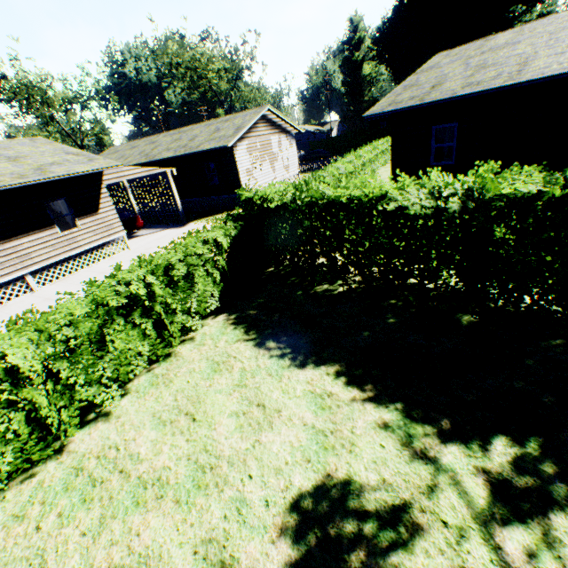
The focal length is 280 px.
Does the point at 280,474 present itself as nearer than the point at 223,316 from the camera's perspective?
Yes

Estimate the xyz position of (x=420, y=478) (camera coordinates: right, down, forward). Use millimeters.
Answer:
(1791, 2562, 3734)

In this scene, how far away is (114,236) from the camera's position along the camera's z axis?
51.6ft

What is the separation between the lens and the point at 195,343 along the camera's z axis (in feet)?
24.0

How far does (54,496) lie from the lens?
14.4 feet

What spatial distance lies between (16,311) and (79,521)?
10939 millimetres

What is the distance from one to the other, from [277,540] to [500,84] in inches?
521

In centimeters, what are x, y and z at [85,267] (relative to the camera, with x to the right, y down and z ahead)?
(-1063, -88, 1523)

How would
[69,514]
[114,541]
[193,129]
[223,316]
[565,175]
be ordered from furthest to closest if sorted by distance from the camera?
[193,129] > [223,316] > [565,175] > [69,514] > [114,541]

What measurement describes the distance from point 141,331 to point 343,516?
16.8 ft

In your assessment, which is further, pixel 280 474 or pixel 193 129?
pixel 193 129

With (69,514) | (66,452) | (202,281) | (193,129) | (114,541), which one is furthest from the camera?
(193,129)

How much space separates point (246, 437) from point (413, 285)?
4.72 metres

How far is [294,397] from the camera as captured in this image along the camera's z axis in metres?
5.26

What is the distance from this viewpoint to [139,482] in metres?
4.35

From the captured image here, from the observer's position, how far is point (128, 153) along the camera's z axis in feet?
90.0

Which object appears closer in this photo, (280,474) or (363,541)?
(363,541)

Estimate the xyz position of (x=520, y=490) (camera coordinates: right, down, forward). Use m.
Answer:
(2.86, 2.50, 3.44)

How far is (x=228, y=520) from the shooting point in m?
3.70

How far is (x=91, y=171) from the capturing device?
1352 cm

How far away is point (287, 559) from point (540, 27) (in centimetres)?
1879

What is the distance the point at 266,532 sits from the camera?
3.52 meters

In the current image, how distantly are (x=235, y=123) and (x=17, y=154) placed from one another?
13.7 metres
